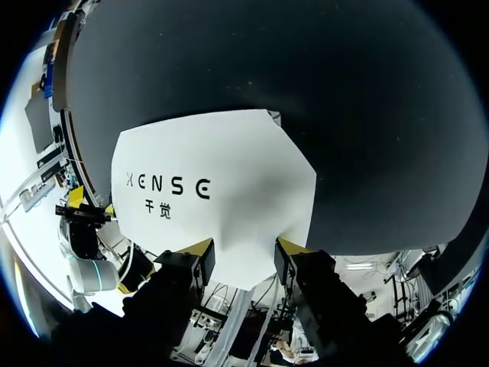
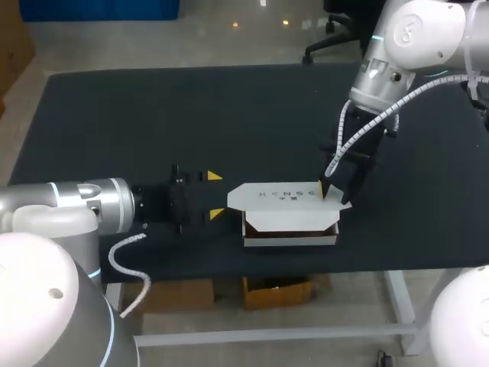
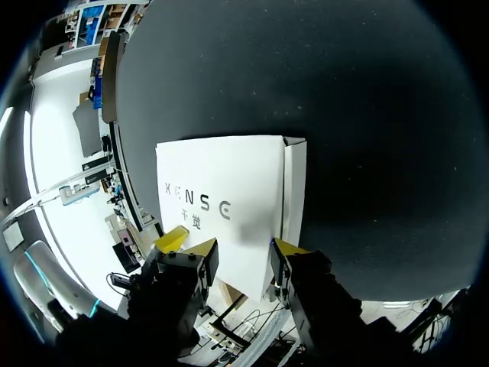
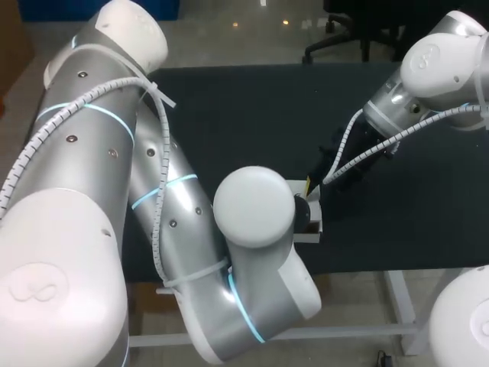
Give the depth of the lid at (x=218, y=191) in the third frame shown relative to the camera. 13.1 centimeters or so.
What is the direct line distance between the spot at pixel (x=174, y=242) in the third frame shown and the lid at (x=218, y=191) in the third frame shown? 8.8 centimeters
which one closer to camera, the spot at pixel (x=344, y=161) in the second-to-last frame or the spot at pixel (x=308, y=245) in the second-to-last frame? The closer one is the spot at pixel (x=344, y=161) in the second-to-last frame.
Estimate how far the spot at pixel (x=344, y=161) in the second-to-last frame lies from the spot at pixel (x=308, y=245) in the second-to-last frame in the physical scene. Just about 9.1 centimeters.
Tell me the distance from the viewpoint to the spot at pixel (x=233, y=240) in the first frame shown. Roughly 12.0 centimeters.
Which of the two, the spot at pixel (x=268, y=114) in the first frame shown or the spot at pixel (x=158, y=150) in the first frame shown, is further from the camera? The spot at pixel (x=158, y=150) in the first frame shown is further.
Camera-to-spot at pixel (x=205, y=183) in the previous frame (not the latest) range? I'd say 14.0 centimeters.
